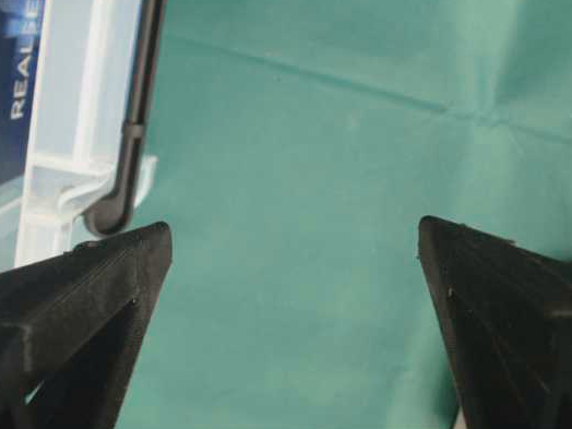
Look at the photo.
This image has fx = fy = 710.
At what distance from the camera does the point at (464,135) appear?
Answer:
388 mm, roughly.
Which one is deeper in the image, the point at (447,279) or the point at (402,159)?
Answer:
My answer is the point at (402,159).
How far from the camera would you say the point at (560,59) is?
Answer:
376 mm from the camera.
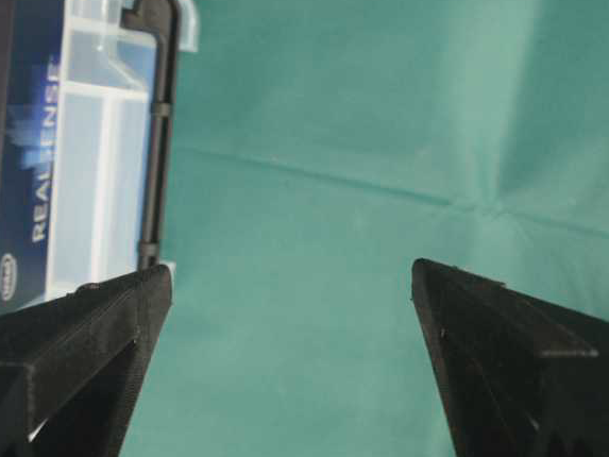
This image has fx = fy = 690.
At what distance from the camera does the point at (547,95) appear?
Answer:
378 mm, roughly.
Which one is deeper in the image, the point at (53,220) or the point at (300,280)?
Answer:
My answer is the point at (300,280).
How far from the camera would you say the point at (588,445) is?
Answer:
82 mm from the camera.
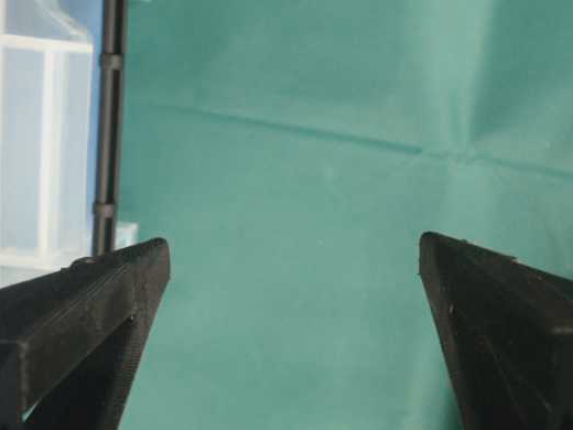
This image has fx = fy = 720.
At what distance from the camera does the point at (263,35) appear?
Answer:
377 mm, roughly.
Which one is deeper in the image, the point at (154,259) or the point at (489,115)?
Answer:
My answer is the point at (489,115).
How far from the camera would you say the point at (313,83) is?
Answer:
382 mm from the camera.
